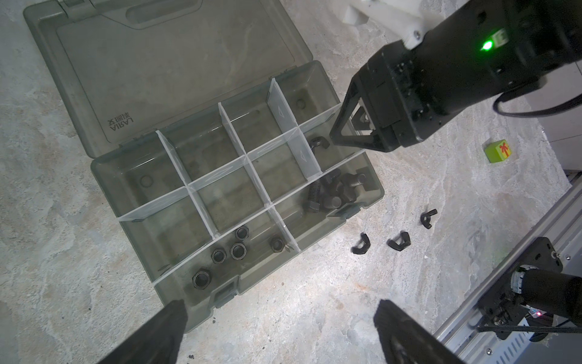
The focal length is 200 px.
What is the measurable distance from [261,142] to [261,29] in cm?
16.7

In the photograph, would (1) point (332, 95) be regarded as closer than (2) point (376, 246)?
Yes

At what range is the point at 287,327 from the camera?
0.282 meters

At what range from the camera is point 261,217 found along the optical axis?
28.5 cm

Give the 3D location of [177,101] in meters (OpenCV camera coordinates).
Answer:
(-0.143, -0.113, 0.275)

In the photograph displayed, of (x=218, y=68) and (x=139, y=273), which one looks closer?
(x=139, y=273)

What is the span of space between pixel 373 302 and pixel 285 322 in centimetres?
14.0

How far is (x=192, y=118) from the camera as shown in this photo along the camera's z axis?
23.7cm

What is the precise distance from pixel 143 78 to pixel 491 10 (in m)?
0.344

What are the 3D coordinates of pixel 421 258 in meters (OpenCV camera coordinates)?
(0.231, 0.106, 0.338)

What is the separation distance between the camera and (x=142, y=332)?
71 millimetres

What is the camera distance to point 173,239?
0.259 m

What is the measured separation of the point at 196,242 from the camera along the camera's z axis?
26.5cm

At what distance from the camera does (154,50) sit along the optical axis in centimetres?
27.5

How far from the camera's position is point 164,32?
28.0cm

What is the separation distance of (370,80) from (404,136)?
0.054 meters

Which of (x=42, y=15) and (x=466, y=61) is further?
(x=42, y=15)

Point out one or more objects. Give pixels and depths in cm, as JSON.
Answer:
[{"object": "green cube", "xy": [499, 150], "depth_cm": 37.0}, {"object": "open lid", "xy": [176, 69], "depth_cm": 27.9}]
